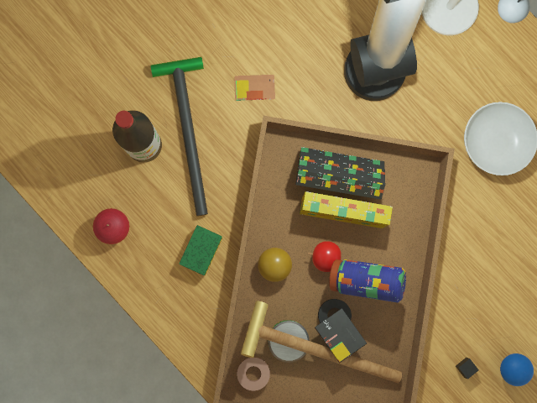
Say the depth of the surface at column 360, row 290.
1.69 m
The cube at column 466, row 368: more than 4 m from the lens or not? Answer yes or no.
no
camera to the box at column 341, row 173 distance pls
1.75 m
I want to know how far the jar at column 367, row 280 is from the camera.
1.68 m
